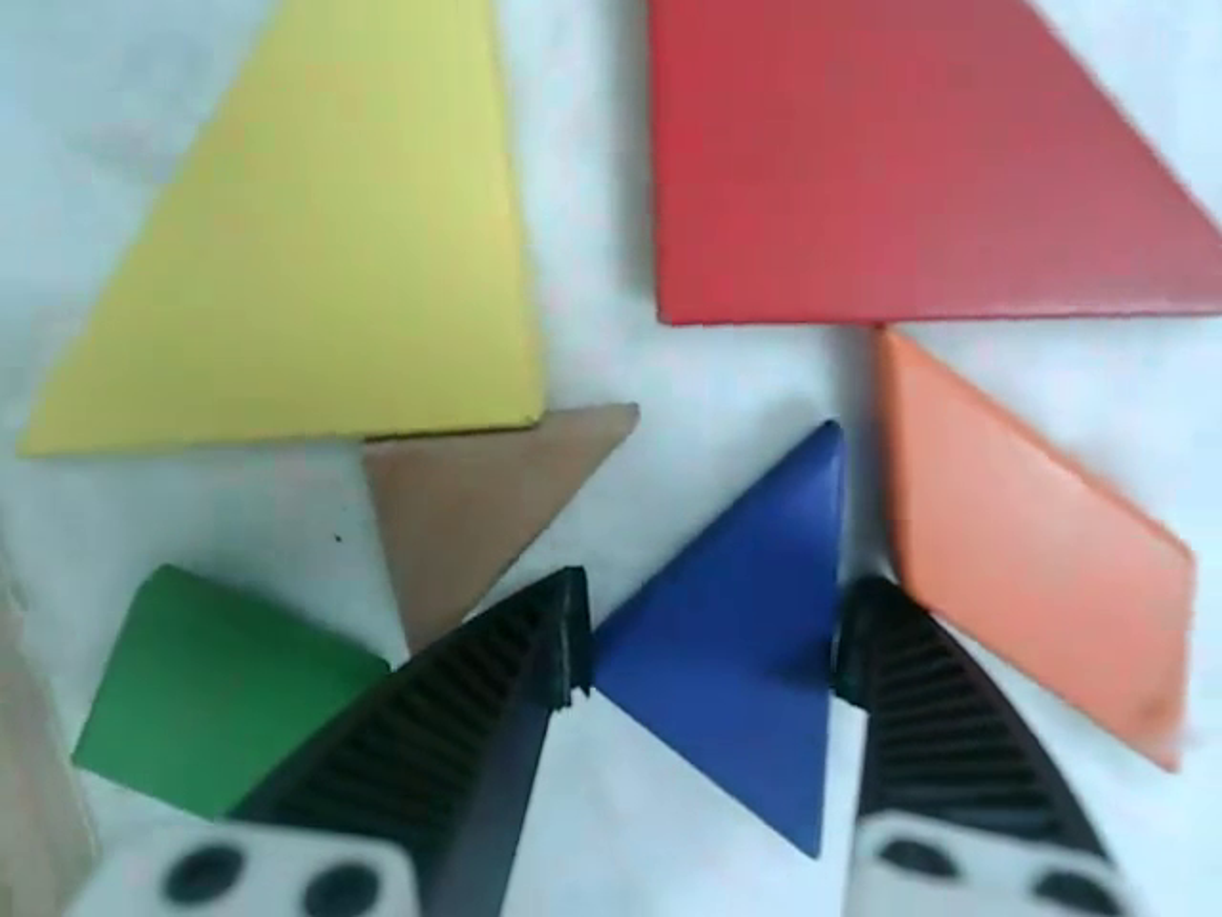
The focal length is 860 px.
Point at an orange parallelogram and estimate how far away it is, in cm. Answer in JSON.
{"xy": [1032, 545], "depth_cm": 10.5}
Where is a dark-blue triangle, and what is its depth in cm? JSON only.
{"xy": [755, 633], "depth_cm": 11.9}
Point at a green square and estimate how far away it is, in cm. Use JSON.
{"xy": [212, 709], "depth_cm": 12.4}
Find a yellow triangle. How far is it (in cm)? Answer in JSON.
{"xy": [327, 251], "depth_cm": 10.0}
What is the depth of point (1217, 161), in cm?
9.3
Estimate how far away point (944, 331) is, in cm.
10.5
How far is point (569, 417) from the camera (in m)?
0.110
